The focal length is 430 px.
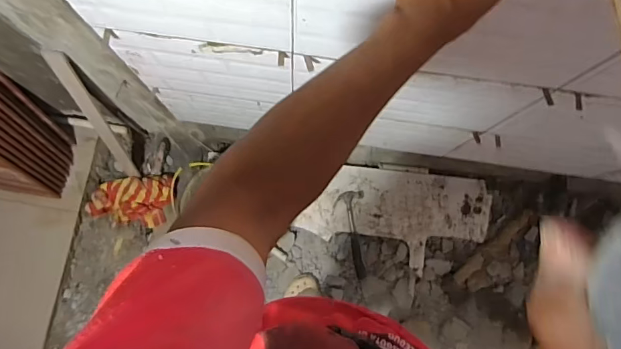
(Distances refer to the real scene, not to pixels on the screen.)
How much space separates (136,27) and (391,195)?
99.8 cm

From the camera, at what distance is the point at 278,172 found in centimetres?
31.6

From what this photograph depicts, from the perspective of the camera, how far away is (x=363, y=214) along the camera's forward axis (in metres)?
1.423

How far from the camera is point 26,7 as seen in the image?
654 mm

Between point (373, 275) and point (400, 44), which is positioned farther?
point (373, 275)

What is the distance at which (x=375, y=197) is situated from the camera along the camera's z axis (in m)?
1.429

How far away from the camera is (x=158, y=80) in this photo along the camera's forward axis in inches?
33.85

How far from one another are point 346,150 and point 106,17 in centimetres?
45.7

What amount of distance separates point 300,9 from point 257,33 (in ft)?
0.369

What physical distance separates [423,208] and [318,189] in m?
1.129

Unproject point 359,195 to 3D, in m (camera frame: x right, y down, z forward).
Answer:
(0.162, 0.070, 1.423)

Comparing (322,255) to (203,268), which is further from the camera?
(322,255)

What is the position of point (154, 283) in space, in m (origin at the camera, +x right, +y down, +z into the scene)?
(-0.083, 0.059, 0.232)

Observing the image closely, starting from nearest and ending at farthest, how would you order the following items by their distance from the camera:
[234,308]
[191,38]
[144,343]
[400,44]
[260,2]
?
[144,343]
[234,308]
[400,44]
[260,2]
[191,38]

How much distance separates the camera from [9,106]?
40.43 inches

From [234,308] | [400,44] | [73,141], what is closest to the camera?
[234,308]

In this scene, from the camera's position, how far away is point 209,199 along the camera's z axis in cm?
29.9

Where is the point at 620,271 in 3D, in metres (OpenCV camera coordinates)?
(0.079, 0.025, 0.110)

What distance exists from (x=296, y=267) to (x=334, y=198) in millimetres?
266

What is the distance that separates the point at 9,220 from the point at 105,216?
320mm

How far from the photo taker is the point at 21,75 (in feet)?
3.209

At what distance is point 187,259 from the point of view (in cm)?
24.9

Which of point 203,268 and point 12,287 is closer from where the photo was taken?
point 203,268
